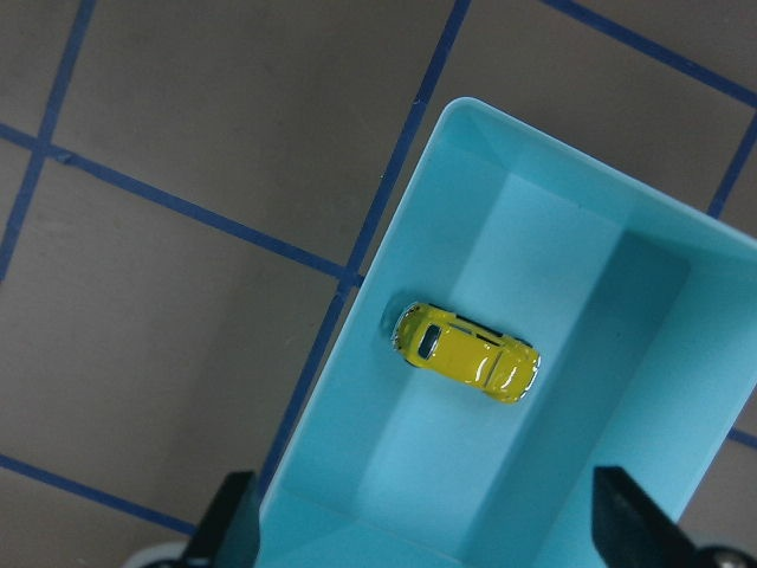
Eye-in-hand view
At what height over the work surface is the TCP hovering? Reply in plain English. The drop is 10.3 inches.
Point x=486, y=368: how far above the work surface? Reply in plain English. It's 1.4 inches up.
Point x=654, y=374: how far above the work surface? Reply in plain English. Its height is 0.7 inches.
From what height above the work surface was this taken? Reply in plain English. It's 16.1 inches up.
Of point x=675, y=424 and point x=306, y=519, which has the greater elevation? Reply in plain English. Point x=675, y=424 is higher.
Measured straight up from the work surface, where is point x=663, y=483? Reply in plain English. It's 2.9 inches up.
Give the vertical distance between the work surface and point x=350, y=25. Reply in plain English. Its height is 0.0 inches.
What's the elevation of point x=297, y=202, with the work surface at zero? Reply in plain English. It's 0.0 inches up.
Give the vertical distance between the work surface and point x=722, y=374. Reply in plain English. Its height is 2.8 inches.
